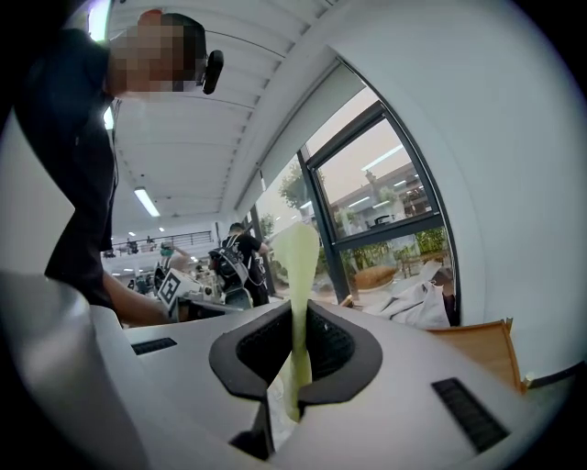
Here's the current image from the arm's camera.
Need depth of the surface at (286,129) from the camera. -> 1.44 metres.
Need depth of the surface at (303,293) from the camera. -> 0.09 metres.
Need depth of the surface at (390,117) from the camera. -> 0.66 metres.
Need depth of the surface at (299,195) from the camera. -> 1.55 metres.
